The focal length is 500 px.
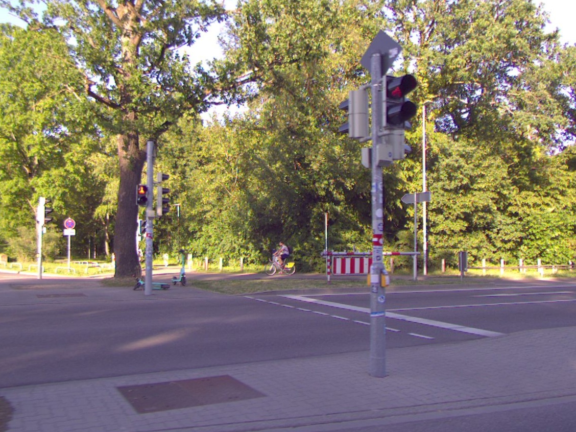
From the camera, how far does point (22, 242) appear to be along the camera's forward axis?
3909 centimetres

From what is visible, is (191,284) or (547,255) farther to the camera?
(547,255)

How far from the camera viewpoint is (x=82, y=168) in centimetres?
4233

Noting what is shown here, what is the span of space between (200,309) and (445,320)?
4.88m

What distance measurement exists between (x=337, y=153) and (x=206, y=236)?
16.5 m

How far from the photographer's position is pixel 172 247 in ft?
163

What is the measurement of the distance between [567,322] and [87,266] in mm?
27036

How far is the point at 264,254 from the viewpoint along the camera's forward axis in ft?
105

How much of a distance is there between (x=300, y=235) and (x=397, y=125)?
85.5ft

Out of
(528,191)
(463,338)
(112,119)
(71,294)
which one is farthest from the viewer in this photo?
(528,191)

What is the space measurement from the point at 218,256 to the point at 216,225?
228 cm

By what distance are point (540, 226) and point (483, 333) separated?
104 feet

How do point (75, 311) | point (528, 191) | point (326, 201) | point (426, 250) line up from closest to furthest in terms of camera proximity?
1. point (75, 311)
2. point (326, 201)
3. point (426, 250)
4. point (528, 191)

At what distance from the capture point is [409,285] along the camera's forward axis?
1794cm

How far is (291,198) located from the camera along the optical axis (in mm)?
32314

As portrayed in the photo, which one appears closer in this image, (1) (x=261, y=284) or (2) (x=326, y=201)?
(1) (x=261, y=284)

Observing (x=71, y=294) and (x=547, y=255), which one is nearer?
(x=71, y=294)

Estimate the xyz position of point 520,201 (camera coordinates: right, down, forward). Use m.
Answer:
(18.47, -1.10, 42.34)

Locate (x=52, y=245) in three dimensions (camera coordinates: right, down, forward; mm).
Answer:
(-20651, 2450, 42218)

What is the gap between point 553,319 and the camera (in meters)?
10.6

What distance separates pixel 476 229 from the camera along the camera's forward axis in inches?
1464

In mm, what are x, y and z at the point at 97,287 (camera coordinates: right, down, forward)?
(-5758, 2065, 14692)

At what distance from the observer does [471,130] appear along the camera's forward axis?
1677 inches
